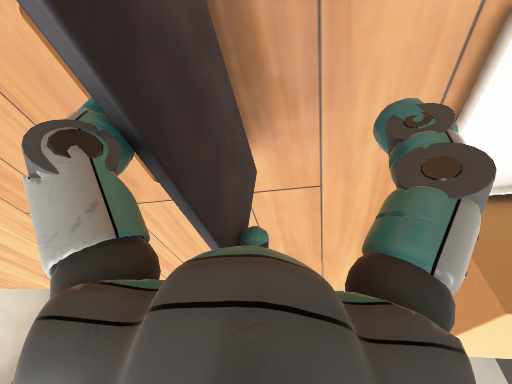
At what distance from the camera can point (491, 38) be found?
0.599 feet

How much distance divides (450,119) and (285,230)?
0.368 meters

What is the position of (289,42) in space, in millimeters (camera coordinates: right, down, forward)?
(30, -134, 196)

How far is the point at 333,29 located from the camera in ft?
0.611

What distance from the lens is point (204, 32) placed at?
0.436 ft

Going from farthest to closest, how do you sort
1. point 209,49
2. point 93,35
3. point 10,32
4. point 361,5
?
point 10,32
point 361,5
point 209,49
point 93,35

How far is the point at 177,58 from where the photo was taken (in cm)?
10.2

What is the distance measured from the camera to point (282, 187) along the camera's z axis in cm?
33.7

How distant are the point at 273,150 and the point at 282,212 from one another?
137 mm

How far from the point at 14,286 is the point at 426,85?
57.50 inches

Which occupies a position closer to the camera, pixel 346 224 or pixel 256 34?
pixel 256 34

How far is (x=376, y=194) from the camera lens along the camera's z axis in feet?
1.092

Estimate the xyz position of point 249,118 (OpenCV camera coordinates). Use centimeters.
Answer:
(-0.8, -8.6, 25.4)

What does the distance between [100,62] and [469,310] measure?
417 millimetres

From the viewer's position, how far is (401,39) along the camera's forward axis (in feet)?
0.616

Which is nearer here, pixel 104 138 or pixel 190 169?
pixel 104 138

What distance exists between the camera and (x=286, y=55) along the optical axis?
203mm

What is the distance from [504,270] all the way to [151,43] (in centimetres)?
38.3

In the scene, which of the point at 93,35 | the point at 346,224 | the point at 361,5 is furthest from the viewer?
the point at 346,224

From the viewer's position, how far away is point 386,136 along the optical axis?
0.087 metres

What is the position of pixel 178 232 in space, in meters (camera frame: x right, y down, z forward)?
(-0.166, 0.087, 0.467)

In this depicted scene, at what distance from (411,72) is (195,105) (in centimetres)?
21.2

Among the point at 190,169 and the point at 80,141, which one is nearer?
the point at 80,141
